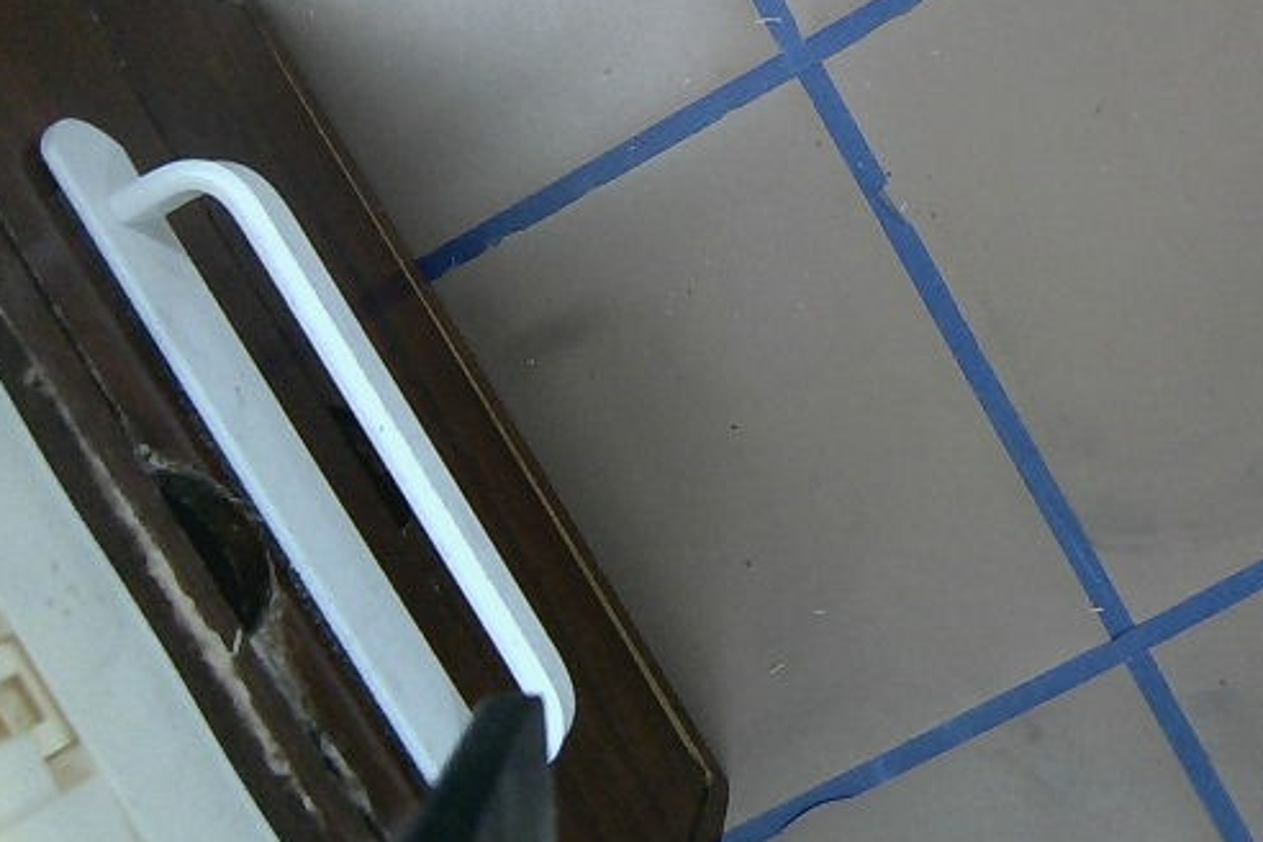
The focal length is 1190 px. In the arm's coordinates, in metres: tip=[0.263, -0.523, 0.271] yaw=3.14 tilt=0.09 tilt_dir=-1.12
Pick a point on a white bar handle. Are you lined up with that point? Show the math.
White bar handle: at (121, 201)
Spot straight below the gripper: (885, 424)
Error right in the image: about -0.171 m
Error up in the image: about 0.078 m
Image right, in the arm's axes = (cos(yaw), sin(yaw)) = (cos(3.14), sin(3.14)) = (-1.000, 0.002)
Image up, in the arm's axes = (-sin(yaw), cos(yaw)) = (-0.002, -1.000)
Move = error right * image right + error up * image up = -0.171 * (-1.000, 0.002) + 0.078 * (-0.002, -1.000) = (0.171, -0.078) m
New position = tip + move = (0.263, -0.523) + (0.171, -0.078) = (0.434, -0.601) m
Distance to move = sqrt(0.171^2 + (-0.078)^2) = 0.188 m
Lined up (within 0.02 m)? 0.188 >= 0.02, so no
